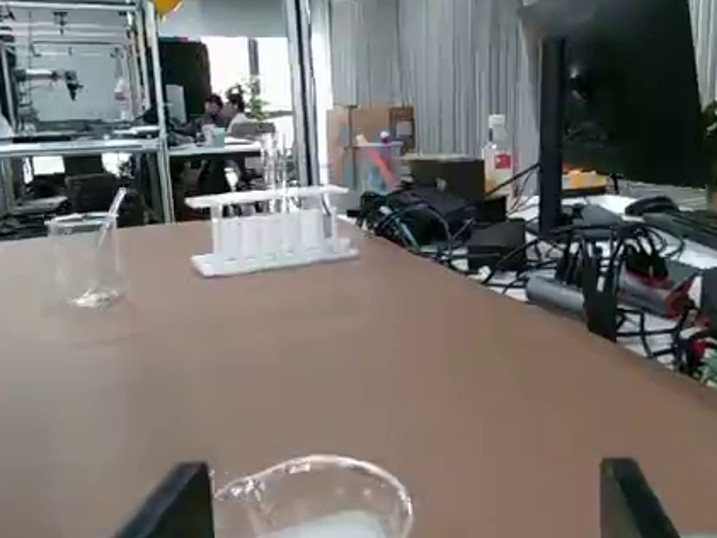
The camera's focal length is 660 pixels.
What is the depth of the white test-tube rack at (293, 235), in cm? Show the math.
True size ≈ 11.1 cm
Edges: (266, 190), (275, 267)
Size in the image = √((275 - 266)² + (267 - 190)²) = 78 px
Distance = focal length × true size / size in the image = 660 × 11.1 / 78 = 93.9 cm
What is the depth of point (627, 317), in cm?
67.4
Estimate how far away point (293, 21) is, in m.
1.298
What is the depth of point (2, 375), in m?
0.557
